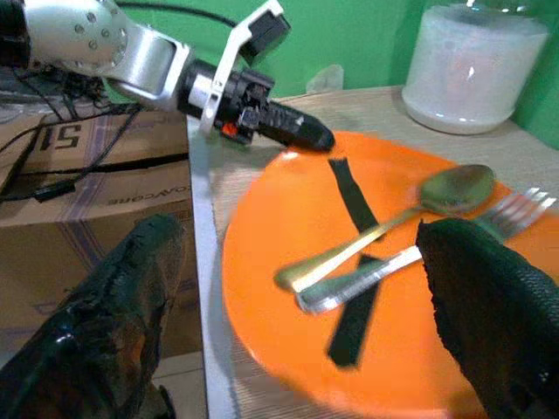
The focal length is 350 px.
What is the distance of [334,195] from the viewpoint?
28.1 cm

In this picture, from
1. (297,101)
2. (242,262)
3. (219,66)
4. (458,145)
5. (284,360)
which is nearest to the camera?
(284,360)

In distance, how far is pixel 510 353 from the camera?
0.212ft

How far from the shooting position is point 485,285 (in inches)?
2.81

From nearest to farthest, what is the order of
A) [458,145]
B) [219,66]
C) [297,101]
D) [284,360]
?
[284,360], [219,66], [458,145], [297,101]

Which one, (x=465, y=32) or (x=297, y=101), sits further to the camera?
(x=297, y=101)

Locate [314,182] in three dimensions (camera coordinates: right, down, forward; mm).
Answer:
(29, -20, 292)

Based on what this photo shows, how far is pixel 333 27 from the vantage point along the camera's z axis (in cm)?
38.0

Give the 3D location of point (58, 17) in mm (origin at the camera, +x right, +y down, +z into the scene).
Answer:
(-137, -118, 220)

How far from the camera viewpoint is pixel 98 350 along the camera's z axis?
0.060 m

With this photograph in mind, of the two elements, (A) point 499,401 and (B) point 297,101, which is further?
(B) point 297,101

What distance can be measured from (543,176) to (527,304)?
0.300 meters

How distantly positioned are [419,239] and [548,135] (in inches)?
13.26

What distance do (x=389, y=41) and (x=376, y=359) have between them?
34.7cm

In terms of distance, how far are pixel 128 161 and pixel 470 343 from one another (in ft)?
2.208

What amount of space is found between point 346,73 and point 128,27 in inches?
9.65

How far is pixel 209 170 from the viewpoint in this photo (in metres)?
0.315

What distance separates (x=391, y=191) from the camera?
0.927ft

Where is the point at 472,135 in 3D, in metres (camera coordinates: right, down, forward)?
(0.194, -0.071, 0.353)

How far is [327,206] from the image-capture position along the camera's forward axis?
27.1cm

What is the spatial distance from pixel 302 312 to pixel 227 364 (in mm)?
49

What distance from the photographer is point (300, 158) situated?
0.993ft

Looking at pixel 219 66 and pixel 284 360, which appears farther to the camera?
pixel 219 66
